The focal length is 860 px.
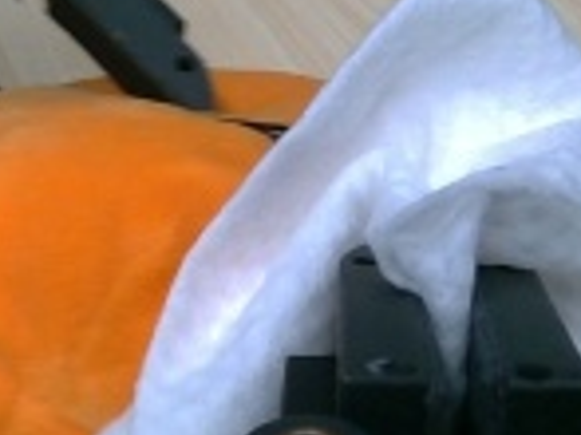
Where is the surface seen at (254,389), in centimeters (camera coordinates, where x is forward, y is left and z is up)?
(9.4, 0.4, -1.9)

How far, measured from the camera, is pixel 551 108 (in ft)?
0.319

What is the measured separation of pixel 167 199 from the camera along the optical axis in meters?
0.104

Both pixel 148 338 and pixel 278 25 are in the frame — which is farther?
pixel 278 25

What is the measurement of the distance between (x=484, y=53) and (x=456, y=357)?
34 mm

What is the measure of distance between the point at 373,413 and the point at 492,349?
13mm

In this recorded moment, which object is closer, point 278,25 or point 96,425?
point 96,425

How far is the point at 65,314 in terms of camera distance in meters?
0.104

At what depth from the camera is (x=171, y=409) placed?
9.4cm

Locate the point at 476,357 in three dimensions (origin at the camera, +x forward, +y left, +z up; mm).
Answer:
(82, -18, -14)

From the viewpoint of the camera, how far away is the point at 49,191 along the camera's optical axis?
4.35 inches

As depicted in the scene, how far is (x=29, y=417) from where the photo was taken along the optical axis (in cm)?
10.1

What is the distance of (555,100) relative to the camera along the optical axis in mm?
97

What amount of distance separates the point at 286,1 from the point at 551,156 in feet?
0.741

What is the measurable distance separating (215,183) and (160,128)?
15 mm

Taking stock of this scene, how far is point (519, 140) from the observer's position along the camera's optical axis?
0.095m

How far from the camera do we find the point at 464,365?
0.287 feet

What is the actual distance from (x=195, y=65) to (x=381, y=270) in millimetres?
72

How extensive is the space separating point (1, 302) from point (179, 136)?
1.30 inches

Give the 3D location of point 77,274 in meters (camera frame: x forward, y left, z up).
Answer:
(0.105, 0.025, -0.007)
